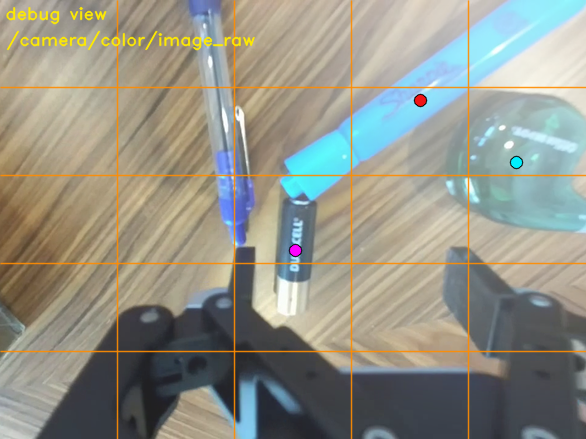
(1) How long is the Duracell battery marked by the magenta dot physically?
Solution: 0.053 m
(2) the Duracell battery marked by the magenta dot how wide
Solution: 0.015 m
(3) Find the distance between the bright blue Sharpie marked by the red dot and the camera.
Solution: 0.160 m
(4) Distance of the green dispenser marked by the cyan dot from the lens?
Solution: 0.168 m
